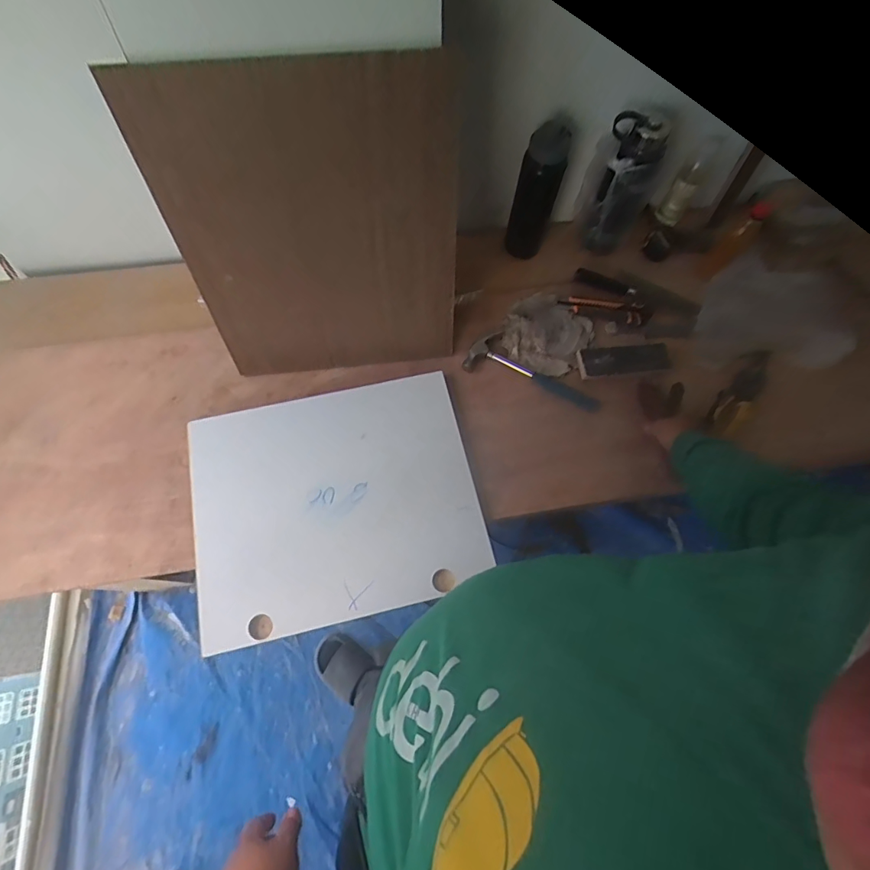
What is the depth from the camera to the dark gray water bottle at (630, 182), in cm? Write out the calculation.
Edges: (644, 112), (592, 253)
Actual size parallel to the image plane ≈ 27.0 cm
Size in the image = √((644 - 592)² + (253 - 112)²) = 150 px
Focal length ≈ 470 px
Depth = focal length × actual size / size in the image = 470 × 27.0 / 150 = 84.6 cm
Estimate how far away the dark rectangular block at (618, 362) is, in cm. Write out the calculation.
Edges: (577, 365), (670, 357)
Actual size parallel to the image plane ≈ 17.2 cm
Size in the image = √((670 - 577)² + (365 - 357)²) = 93 px
Depth = focal length × actual size / size in the image = 470 × 17.2 / 93 = 86.9 cm
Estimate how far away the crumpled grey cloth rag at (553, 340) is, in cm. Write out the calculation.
Edges: (507, 316), (576, 364)
Actual size parallel to the image plane ≈ 16.1 cm
Size in the image = √((576 - 507)² + (364 - 316)²) = 84 px
Depth = focal length × actual size / size in the image = 470 × 16.1 / 84 = 90.1 cm
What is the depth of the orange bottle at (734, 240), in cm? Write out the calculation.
Edges: (699, 276), (771, 205)
Actual size parallel to the image plane ≈ 18.3 cm
Size in the image = √((771 - 699)² + (276 - 205)²) = 101 px
Depth = focal length × actual size / size in the image = 470 × 18.3 / 101 = 85.2 cm
